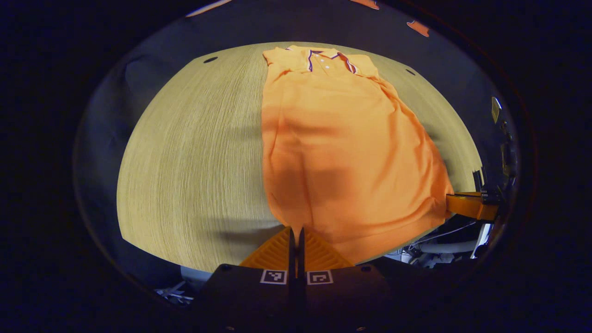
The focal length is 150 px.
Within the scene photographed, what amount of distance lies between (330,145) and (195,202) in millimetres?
198

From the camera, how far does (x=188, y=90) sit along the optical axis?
244 millimetres

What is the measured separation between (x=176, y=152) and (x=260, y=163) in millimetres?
149

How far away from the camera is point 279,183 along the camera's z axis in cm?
16.9

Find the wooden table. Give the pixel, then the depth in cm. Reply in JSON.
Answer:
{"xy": [185, 162], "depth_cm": 17.6}

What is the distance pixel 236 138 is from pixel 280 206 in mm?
121

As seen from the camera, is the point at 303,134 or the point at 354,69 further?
the point at 354,69

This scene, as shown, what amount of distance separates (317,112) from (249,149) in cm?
11.8

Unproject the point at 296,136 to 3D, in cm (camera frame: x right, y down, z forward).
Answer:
(0.2, -5.1, 19.1)

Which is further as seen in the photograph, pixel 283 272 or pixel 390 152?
pixel 390 152

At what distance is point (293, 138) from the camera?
190mm

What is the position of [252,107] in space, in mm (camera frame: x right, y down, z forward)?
(-70, -117, 215)

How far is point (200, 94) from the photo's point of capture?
0.234 meters

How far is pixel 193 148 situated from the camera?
0.604 feet

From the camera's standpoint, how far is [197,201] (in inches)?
6.21

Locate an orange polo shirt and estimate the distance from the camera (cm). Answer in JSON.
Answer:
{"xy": [342, 148], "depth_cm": 18.7}

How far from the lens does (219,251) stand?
139 millimetres

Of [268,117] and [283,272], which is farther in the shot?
[268,117]

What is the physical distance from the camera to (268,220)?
15.8 centimetres
